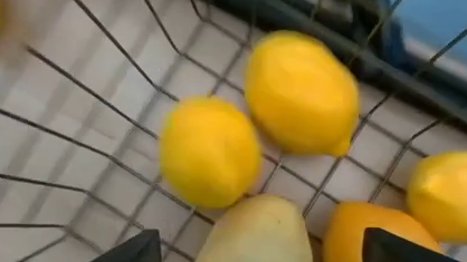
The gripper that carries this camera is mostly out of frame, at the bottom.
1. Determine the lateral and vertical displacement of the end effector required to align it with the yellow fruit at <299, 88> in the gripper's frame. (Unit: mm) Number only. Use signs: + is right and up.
(+25, +39)
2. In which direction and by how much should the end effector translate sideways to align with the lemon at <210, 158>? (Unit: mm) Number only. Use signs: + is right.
-16
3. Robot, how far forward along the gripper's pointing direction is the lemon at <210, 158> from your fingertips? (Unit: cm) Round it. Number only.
5
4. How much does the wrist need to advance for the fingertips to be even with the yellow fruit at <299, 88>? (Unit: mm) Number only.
80
